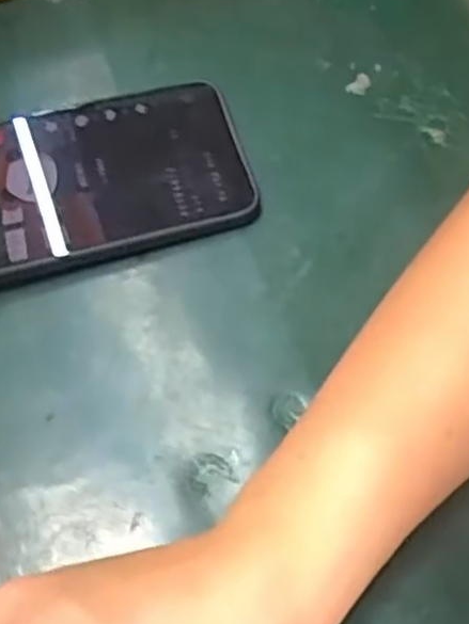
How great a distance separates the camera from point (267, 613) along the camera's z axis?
0.244 metres

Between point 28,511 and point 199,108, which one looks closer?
point 28,511

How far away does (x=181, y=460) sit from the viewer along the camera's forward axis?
1.050 feet

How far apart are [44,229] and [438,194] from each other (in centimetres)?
18.0

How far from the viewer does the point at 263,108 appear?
1.245 feet

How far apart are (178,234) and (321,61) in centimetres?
12.3

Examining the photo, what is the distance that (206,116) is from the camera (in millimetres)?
368

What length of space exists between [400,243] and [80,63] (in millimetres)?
176

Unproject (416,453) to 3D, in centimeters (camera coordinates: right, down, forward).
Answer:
(6.0, 4.6, 26.8)

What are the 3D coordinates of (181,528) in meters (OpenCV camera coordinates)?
(-0.021, 0.082, 0.311)

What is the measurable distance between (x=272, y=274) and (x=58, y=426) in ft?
0.364

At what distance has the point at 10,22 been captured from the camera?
0.398 meters

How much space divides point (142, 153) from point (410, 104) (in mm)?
135

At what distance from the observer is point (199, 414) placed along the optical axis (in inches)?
12.89

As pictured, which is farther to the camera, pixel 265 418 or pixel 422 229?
pixel 422 229

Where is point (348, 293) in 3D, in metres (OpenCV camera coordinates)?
(0.050, -0.009, 0.350)

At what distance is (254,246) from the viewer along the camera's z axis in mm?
354

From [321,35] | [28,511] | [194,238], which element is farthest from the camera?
[321,35]

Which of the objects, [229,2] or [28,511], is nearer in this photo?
[28,511]

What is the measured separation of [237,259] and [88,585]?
0.515 ft

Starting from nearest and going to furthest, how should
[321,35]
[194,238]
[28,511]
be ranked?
1. [28,511]
2. [194,238]
3. [321,35]

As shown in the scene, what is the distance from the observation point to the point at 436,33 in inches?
15.80

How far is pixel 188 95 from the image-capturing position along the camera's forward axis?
1.218 ft
